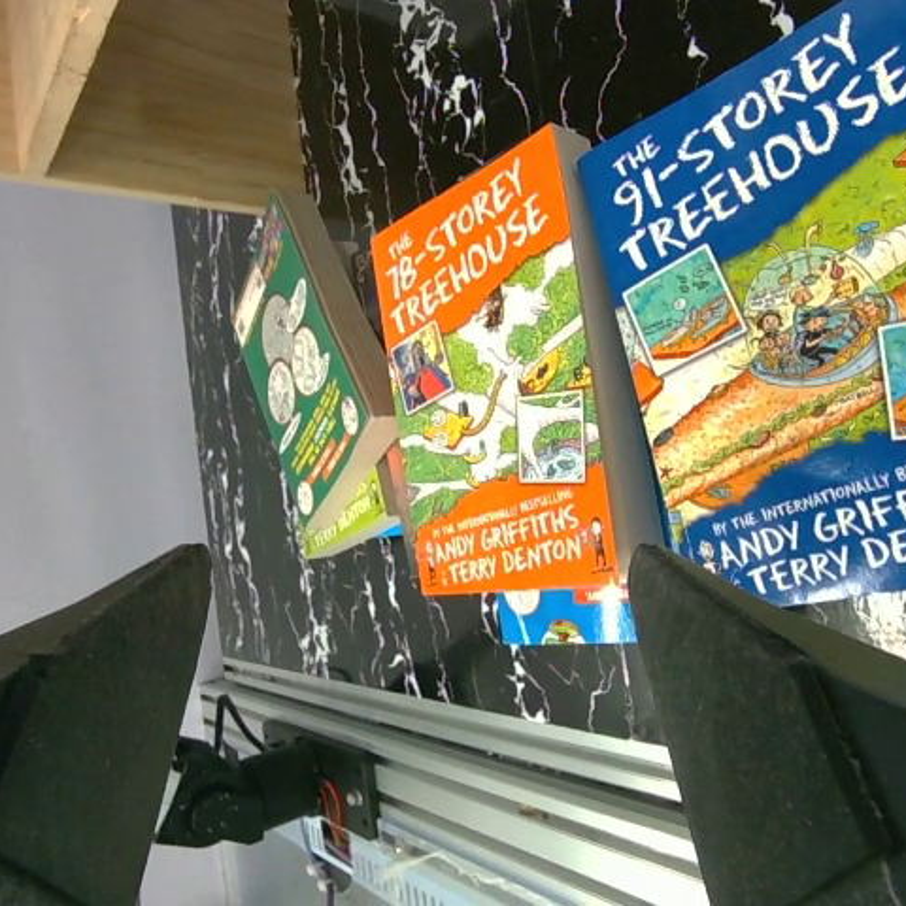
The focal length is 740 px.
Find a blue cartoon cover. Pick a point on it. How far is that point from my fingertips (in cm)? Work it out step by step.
Where the fingertips would meet: pixel (417, 557), depth ≈ 14.9 cm
Blue cartoon cover: pixel (810, 244), depth ≈ 25.3 cm
Forward = object depth − fingertip depth = 25.3 − 14.9 = 10.4 cm
Right of the fingertips ≈ 13.4 cm
Down from the fingertips ≈ -9.4 cm
Distance = √(forward² + right² + down²) = √(10.4² + 13.4² + (-9.4)²) = 19.4 cm
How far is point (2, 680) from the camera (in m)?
0.080
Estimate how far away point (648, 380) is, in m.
0.294
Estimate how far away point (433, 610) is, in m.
0.512
